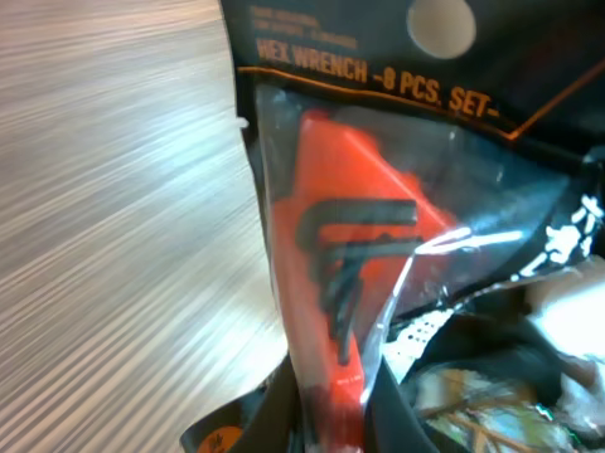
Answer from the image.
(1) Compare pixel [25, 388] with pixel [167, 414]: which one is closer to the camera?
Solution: pixel [25, 388]
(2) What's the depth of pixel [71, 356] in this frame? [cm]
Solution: 20.3 cm
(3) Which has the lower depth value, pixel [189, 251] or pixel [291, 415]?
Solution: pixel [291, 415]
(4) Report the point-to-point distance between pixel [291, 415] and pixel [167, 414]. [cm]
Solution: 19.7 cm
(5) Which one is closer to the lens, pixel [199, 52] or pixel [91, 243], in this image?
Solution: pixel [91, 243]
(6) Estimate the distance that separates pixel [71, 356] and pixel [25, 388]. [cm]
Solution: 2.1 cm
